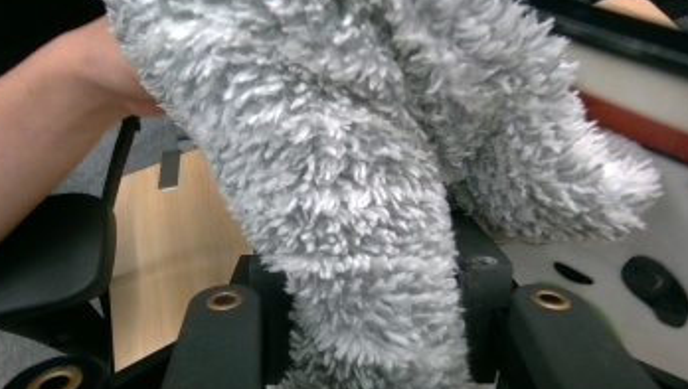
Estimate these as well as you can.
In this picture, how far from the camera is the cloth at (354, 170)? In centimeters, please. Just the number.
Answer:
7.2
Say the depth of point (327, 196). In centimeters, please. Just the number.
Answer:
7.1
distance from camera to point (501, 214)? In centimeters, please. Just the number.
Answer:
8.4
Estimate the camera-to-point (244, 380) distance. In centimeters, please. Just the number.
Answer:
5.4
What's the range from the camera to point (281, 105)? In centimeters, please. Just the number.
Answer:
6.9
